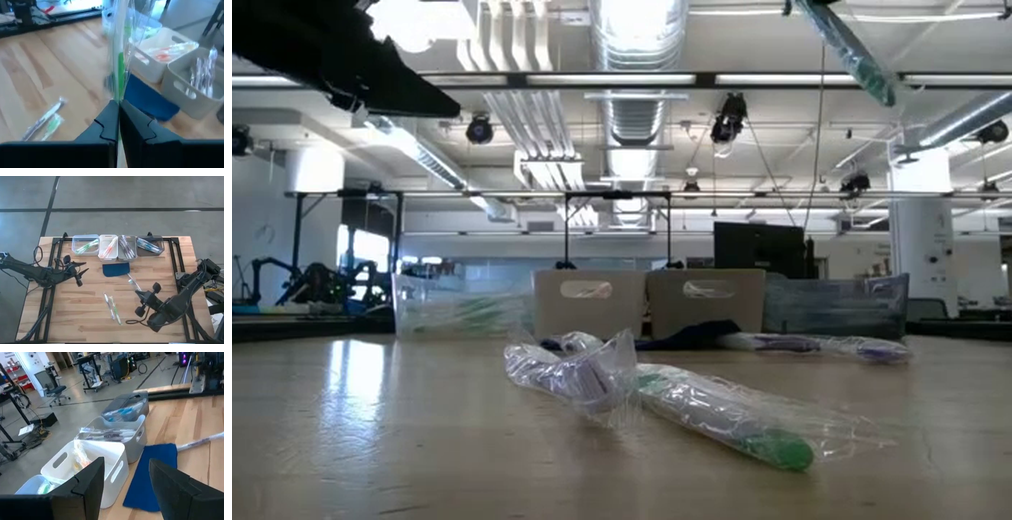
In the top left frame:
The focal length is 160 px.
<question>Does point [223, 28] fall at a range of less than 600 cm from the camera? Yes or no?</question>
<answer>Yes</answer>
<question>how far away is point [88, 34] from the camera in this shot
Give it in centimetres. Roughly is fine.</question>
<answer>Around 61 cm</answer>
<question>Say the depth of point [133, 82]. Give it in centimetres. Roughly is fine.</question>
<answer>Around 45 cm</answer>
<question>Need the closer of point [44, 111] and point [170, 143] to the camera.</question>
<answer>Point [170, 143]</answer>
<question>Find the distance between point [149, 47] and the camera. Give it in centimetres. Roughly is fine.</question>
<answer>Around 53 cm</answer>
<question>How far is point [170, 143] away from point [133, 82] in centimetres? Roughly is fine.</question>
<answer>Around 41 cm</answer>
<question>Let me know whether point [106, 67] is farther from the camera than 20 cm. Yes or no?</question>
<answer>Yes</answer>
